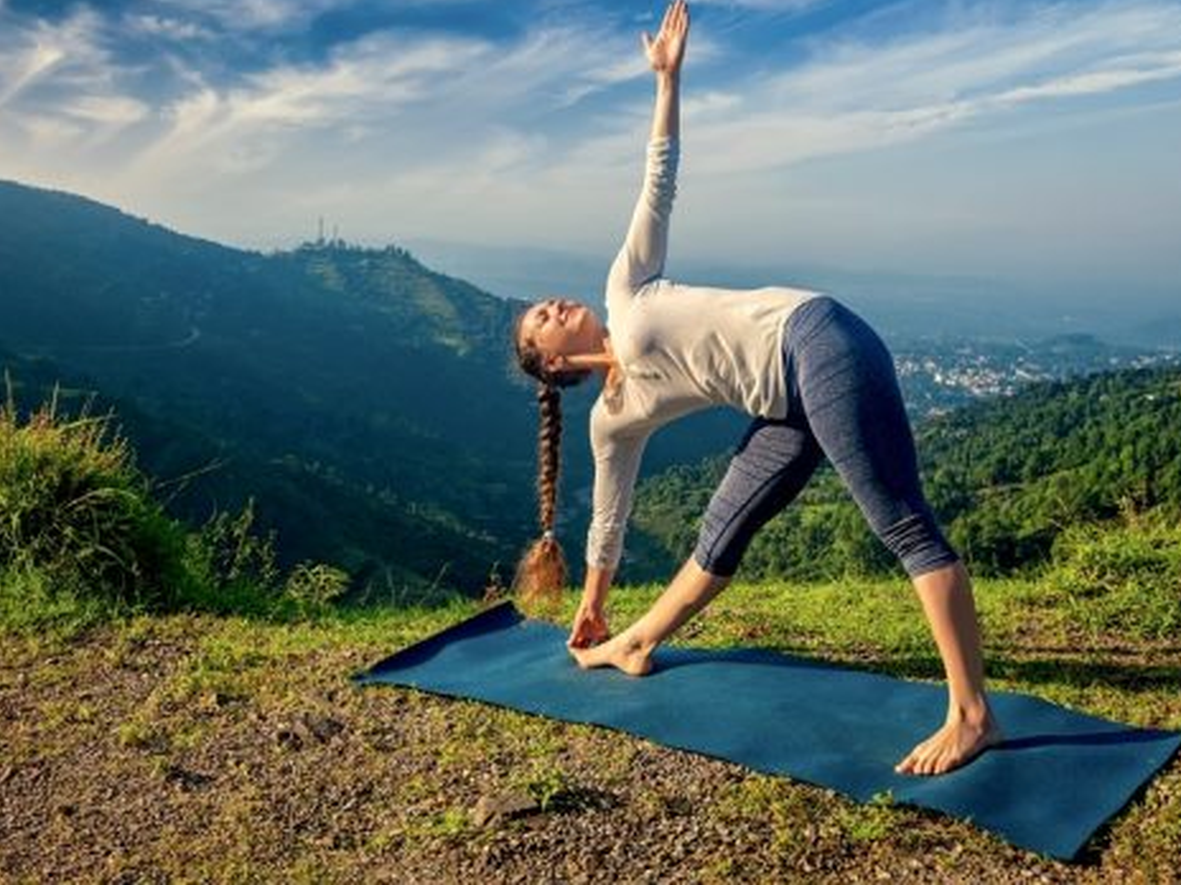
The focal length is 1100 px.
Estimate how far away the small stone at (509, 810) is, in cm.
311.7
